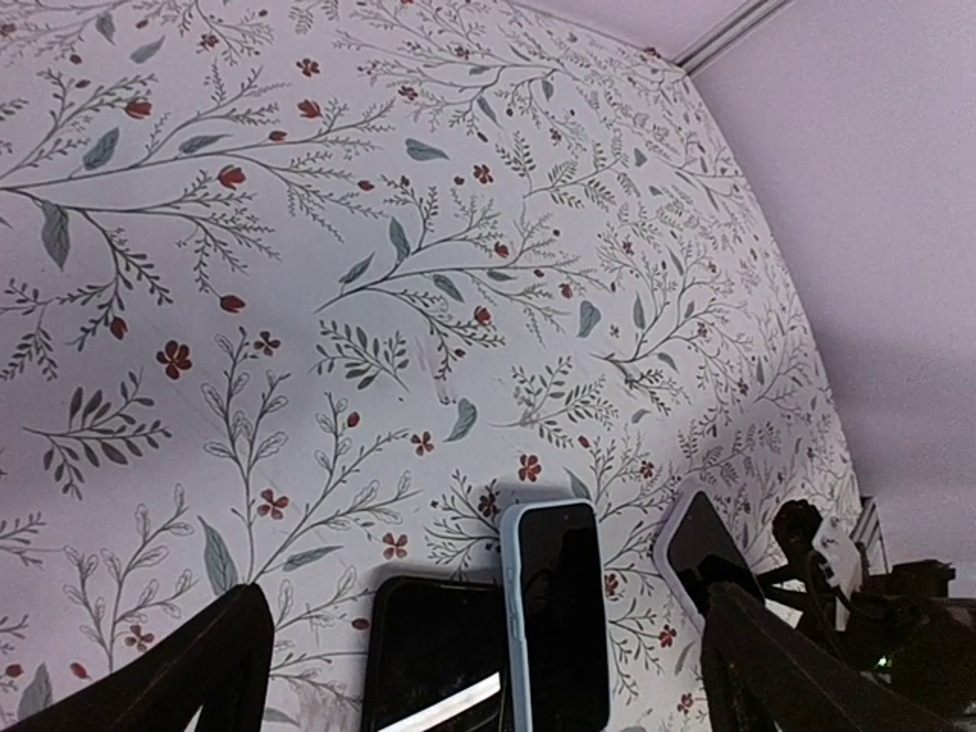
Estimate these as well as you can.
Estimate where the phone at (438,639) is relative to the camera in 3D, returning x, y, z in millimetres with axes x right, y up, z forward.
[-21, -133, 221]
